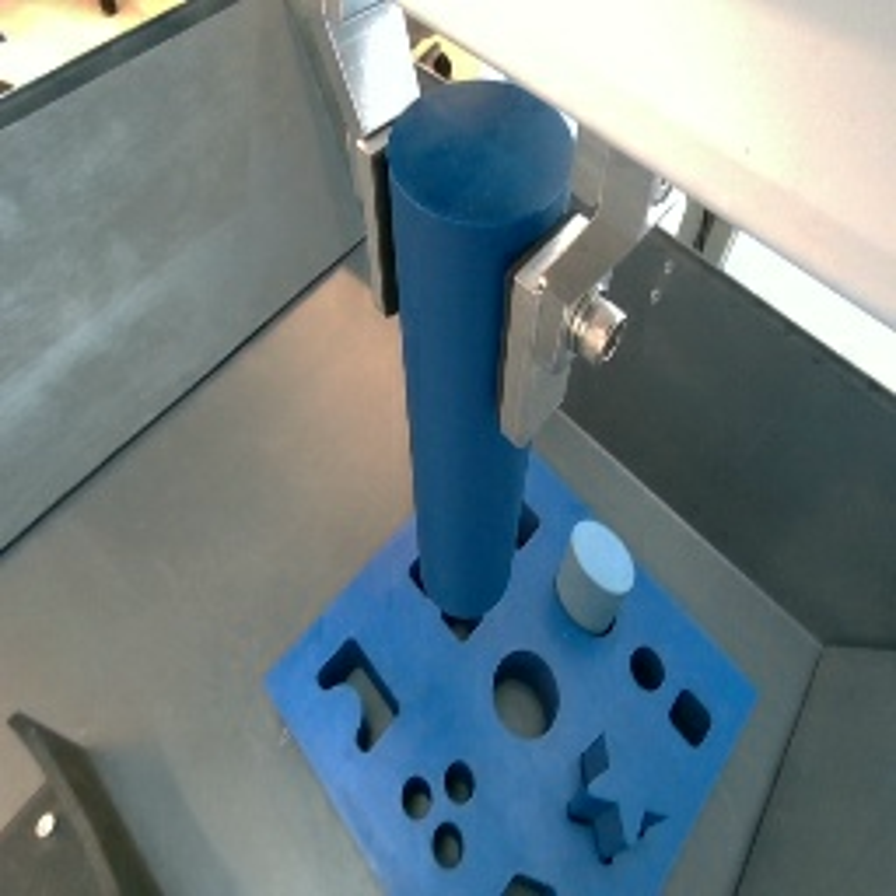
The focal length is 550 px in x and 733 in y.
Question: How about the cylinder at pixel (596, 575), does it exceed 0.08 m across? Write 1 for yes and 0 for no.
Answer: 0

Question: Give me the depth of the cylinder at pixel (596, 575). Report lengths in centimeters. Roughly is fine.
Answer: 33 cm

